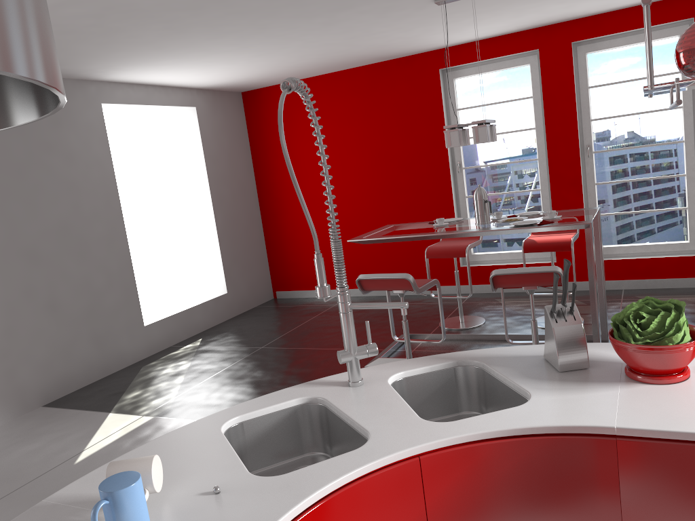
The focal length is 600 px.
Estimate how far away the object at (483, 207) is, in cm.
437.4
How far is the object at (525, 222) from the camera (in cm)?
403.4
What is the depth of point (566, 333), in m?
1.74
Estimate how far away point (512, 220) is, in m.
4.29
